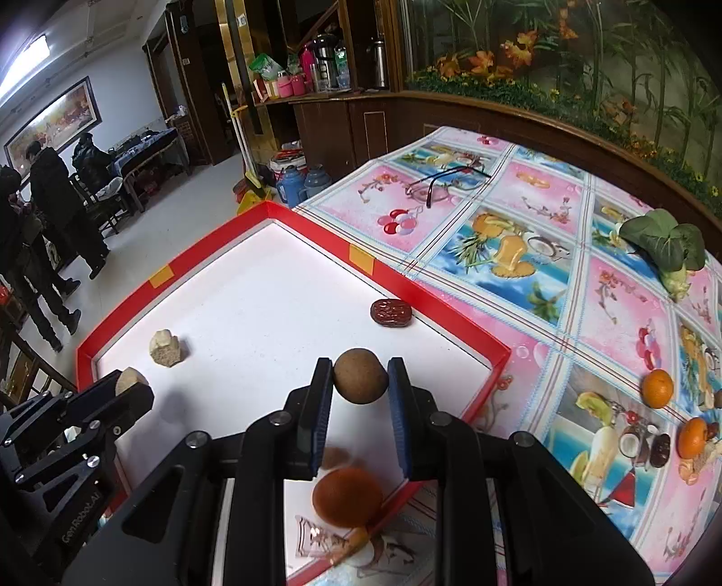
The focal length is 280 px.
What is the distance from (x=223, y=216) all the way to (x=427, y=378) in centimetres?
219.7

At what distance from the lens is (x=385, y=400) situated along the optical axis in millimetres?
157

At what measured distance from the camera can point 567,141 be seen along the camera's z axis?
2.273 feet

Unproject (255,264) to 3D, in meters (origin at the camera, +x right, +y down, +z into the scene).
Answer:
(-0.094, -0.030, 0.242)

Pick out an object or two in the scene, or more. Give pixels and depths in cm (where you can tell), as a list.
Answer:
- date (391,313): 18.2 cm
- tray (451,311): 16.7 cm
- leafy green vegetable (664,243)
- pale rough chunk (166,348): 16.5 cm
- round brown fruit (359,382): 10.7 cm

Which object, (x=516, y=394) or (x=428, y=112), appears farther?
(x=428, y=112)

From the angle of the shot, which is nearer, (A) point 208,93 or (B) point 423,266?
(B) point 423,266

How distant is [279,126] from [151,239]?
1496 mm

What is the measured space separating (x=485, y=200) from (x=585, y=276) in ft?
0.49

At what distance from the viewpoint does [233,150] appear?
313.6 cm

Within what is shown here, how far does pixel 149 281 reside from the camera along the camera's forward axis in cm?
20.6

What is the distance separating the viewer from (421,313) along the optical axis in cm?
18.8

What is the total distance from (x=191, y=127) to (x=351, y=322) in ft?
12.84

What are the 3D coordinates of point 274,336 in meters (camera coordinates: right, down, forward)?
(-0.059, 0.028, 0.191)

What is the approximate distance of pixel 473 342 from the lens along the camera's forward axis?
0.536 ft

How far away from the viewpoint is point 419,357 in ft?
0.57

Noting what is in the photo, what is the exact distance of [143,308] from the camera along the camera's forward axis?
0.21 m

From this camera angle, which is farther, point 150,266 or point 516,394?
point 150,266
